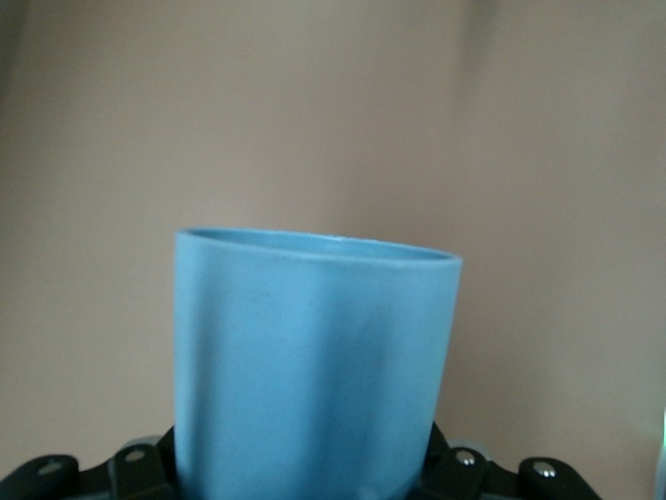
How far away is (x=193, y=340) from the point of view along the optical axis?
0.14 metres

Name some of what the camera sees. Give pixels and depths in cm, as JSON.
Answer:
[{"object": "cup", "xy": [312, 365], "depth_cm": 12.4}]

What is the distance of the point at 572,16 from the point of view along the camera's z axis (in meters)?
0.54

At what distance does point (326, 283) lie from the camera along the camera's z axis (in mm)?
117

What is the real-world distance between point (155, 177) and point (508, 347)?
0.46m

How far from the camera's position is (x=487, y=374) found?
18.97 inches

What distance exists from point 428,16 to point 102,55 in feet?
1.31

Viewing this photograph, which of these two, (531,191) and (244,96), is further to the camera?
(531,191)

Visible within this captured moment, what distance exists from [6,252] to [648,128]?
80.3 cm

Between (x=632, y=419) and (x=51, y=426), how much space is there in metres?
0.67

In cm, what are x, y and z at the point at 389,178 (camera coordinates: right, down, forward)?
(6.5, -9.2, 49.0)

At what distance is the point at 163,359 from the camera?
1.441 feet

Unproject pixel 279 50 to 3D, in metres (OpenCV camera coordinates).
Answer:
(-0.069, -0.248, 0.488)

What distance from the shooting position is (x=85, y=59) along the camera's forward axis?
46.0 centimetres

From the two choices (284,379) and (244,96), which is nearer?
(284,379)

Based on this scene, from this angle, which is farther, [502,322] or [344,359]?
[502,322]

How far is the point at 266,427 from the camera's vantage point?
0.13 metres

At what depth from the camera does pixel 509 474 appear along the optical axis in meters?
0.11
